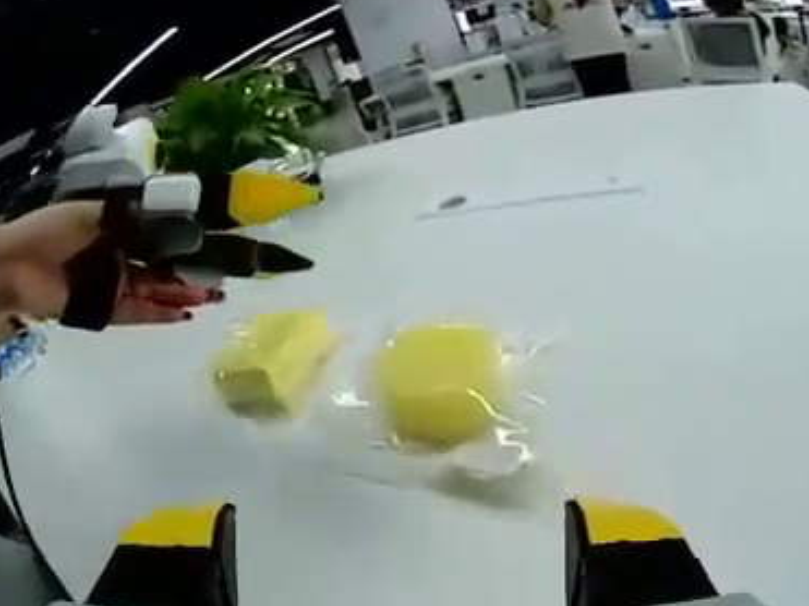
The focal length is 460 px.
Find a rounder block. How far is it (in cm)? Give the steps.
Pixel: (441, 384)
Opposite edges: (373, 386), (504, 386)
Apparent size = 504 - 373 = 131 px
Actual size: about 7.8 cm
Depth = focal length * actual size / apparent size = 460 * 7.8 / 131 = 27.4 cm
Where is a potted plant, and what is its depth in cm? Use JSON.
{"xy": [234, 118], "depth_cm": 73.9}
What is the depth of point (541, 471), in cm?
22.0
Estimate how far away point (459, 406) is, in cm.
25.0
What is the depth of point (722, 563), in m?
0.136
